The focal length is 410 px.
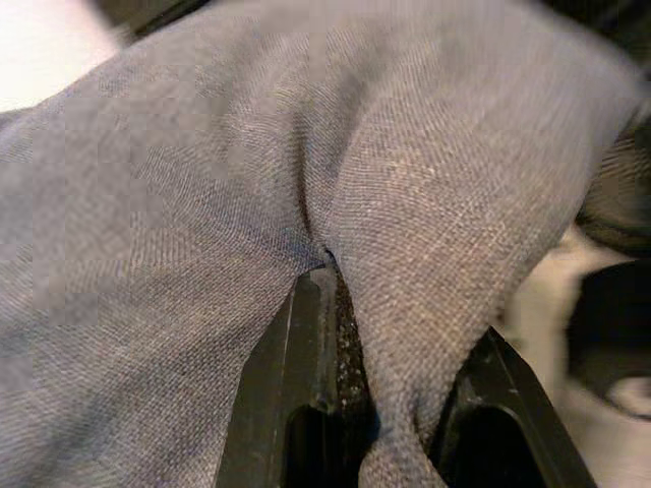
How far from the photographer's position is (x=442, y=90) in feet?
0.307

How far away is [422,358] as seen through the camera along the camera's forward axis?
61 millimetres

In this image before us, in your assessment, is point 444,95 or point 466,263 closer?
point 466,263

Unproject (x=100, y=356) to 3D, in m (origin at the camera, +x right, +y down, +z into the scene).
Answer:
(-0.044, 0.023, 0.081)

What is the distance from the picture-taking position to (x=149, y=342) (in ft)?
0.276

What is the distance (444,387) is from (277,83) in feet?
0.283

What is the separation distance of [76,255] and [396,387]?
0.072 m

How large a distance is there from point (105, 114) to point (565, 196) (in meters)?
0.107

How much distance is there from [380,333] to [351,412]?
1.2cm

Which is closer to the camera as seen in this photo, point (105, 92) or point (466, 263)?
point (466, 263)

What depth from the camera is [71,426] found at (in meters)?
0.076

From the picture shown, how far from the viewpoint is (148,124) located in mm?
105

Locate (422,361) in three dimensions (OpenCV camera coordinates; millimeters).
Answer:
(14, 18, 61)

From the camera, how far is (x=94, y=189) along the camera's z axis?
96 mm

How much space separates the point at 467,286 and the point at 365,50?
0.242 ft

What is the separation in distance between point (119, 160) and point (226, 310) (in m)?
0.045

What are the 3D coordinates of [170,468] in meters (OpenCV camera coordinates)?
(-0.029, 0.042, 0.076)

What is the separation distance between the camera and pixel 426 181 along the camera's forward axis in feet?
0.245

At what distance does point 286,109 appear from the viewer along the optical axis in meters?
0.105

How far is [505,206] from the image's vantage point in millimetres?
71

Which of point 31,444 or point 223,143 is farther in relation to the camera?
point 223,143
